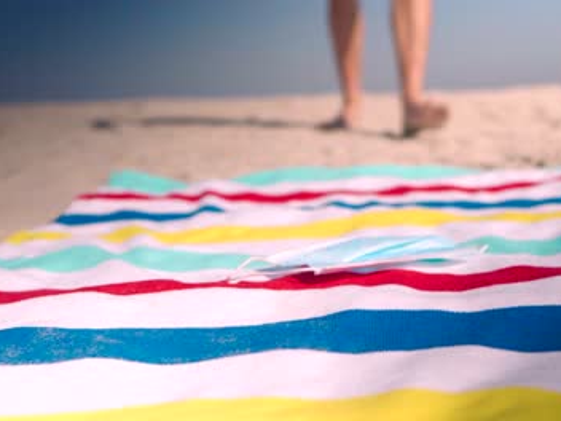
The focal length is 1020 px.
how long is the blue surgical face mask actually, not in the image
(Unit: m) 0.180m
